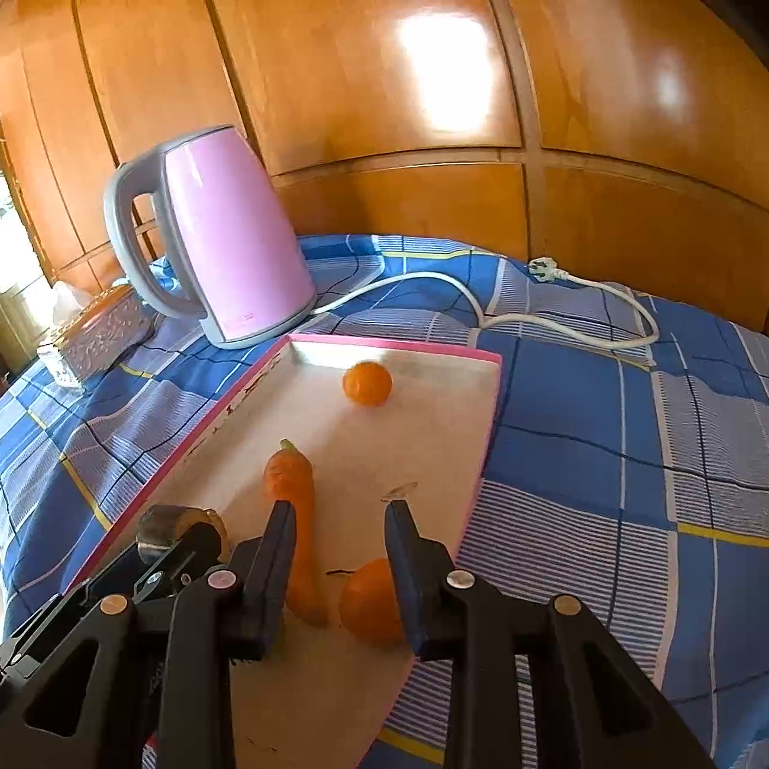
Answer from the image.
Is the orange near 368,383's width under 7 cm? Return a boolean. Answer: true
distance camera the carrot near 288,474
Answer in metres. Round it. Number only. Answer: 0.20
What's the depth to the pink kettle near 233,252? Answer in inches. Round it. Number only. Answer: 13
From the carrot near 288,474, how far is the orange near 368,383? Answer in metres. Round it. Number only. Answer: 0.09
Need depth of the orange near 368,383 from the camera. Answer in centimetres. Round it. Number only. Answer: 26
